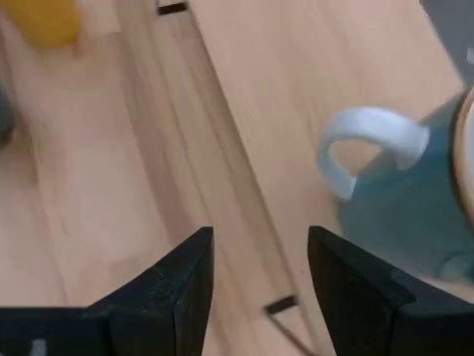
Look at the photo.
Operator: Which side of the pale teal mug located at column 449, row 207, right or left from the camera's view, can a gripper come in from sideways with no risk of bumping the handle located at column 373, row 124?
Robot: right
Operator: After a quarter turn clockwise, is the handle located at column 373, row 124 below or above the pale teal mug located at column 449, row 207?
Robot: above
